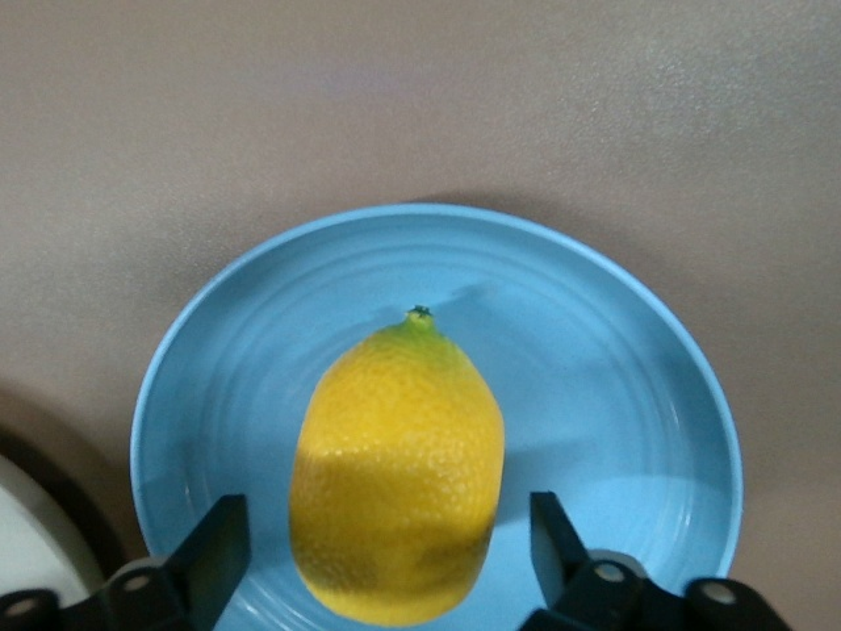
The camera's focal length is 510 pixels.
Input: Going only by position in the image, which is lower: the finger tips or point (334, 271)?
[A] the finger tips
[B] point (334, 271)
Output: [A]
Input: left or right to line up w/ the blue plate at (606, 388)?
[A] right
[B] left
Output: [A]
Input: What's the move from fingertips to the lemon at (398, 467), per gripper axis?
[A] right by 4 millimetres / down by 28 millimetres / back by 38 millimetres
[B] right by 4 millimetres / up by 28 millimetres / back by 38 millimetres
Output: [B]
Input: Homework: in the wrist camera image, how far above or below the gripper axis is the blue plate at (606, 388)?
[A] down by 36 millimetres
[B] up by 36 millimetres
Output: [B]
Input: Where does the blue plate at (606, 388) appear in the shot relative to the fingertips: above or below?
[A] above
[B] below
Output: [A]
